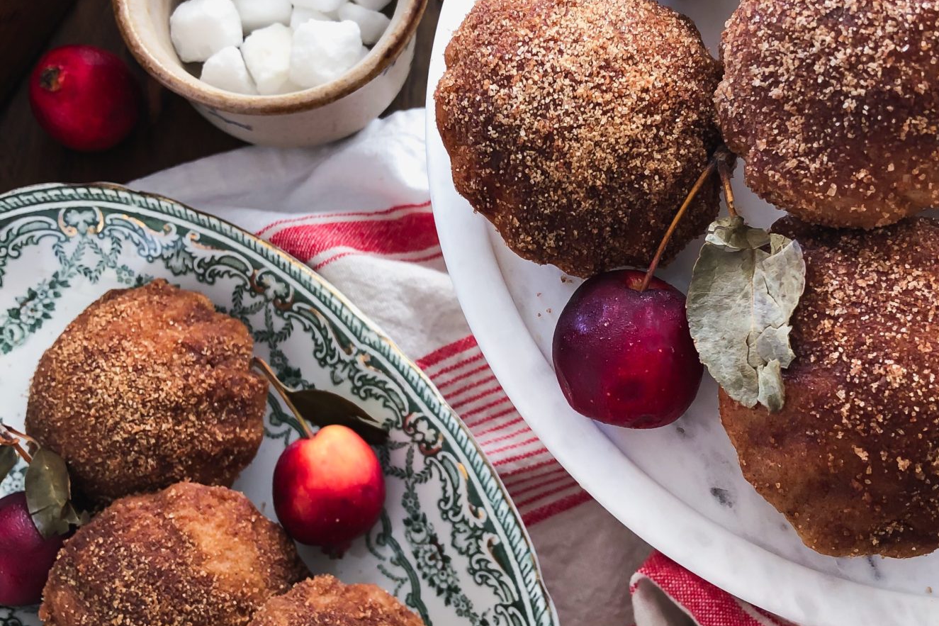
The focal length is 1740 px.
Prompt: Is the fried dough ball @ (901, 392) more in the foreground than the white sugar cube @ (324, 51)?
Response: Yes

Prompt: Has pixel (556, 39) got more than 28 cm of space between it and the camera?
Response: Yes

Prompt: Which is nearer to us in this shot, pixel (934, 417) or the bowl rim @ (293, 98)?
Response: Looks like pixel (934, 417).

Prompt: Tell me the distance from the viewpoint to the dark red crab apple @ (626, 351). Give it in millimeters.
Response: I'd say 389 mm.

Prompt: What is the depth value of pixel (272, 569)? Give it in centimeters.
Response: The depth is 43.5 cm.

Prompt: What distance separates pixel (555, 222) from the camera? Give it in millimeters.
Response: I'd say 392 mm.

